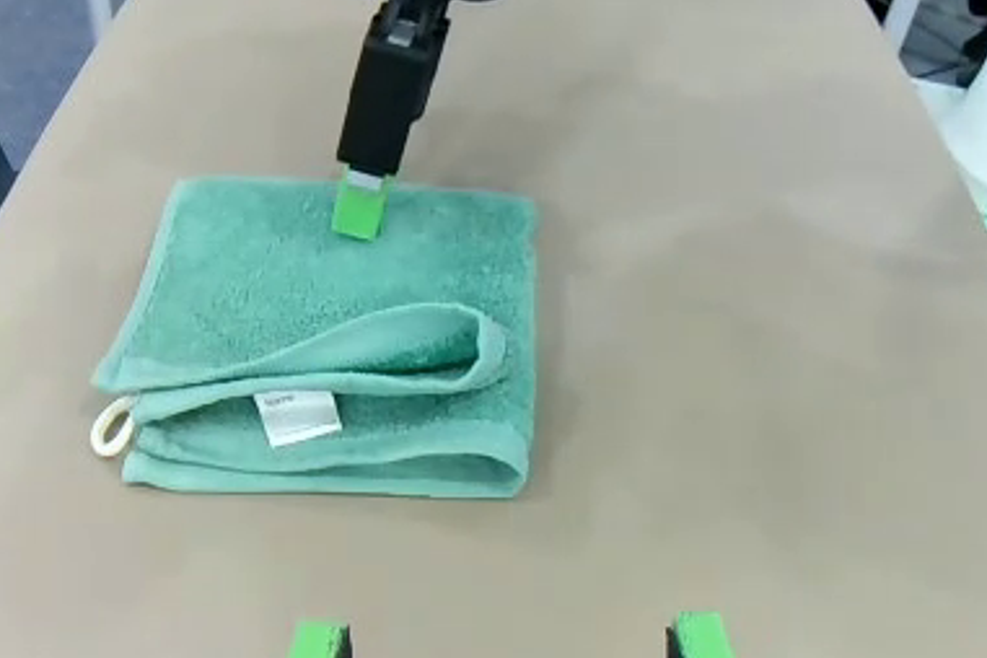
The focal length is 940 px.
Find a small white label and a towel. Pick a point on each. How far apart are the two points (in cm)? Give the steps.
Small white label: at (291, 413), depth ≈ 39.8 cm
Towel: at (413, 322), depth ≈ 39.4 cm
Offset across the image ≈ 6.6 cm
Depth offset = 39.8 − 39.4 = 0.4 cm
Total distance = √(offset across the image² + depth offset²) = √(6.6² + 0.4²) = 6.6 cm
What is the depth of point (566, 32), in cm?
62.5
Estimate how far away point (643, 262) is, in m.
0.486
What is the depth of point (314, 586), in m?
0.357
